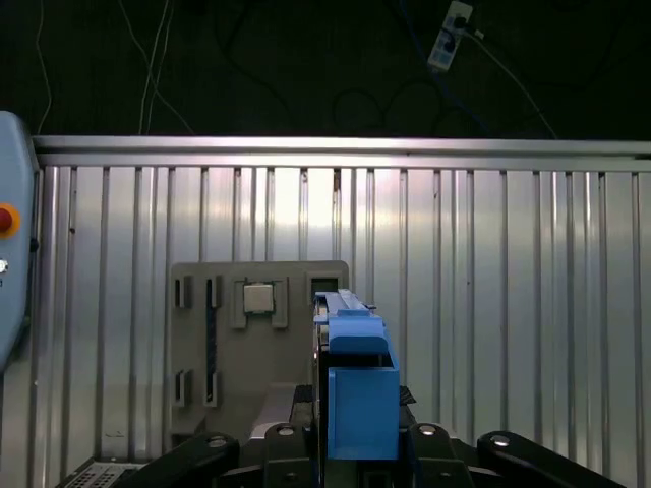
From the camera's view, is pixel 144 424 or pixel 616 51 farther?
pixel 616 51

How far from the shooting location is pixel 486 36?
4.400 feet

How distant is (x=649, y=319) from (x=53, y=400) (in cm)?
71.7

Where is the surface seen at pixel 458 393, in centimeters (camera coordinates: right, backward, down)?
(15.9, -47.3, 17.1)

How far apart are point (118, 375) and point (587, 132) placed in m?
1.520

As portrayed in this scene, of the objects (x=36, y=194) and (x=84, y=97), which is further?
(x=84, y=97)

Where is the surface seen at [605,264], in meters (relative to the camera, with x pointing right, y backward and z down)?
(0.340, -0.480, 0.019)

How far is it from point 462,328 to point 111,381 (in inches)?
16.57

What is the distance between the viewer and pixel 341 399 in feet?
0.376

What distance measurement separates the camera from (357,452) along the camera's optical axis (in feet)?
0.371

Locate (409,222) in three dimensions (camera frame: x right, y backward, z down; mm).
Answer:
(103, -483, -32)

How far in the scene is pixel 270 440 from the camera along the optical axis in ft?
0.346

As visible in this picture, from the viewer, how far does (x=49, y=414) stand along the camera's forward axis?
47.5 cm

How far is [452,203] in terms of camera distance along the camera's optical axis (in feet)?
1.598

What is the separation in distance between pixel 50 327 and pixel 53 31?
133.8cm

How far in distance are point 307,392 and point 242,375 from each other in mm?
341

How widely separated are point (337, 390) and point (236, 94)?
137.0 cm

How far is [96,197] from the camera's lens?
485mm

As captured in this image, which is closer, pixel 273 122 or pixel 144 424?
pixel 144 424

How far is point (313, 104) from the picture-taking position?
1332 millimetres

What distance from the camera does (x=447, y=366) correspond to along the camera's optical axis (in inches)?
18.69
